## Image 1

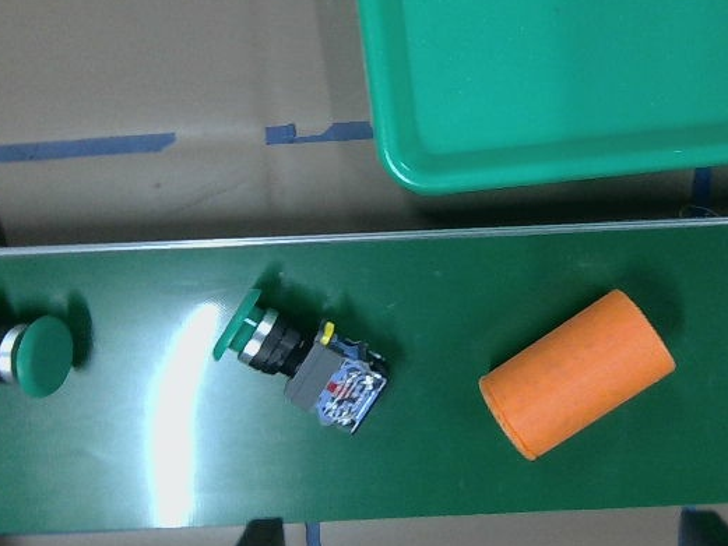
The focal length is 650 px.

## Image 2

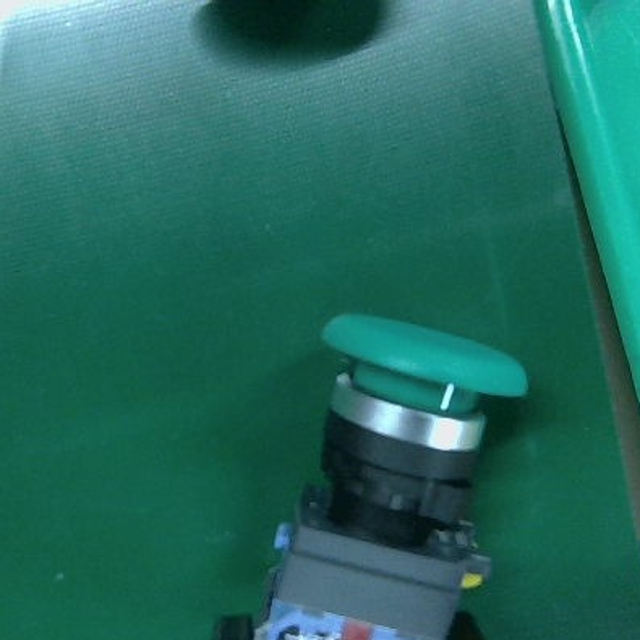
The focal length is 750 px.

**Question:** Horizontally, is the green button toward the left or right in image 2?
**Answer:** right

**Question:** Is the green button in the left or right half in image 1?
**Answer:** left

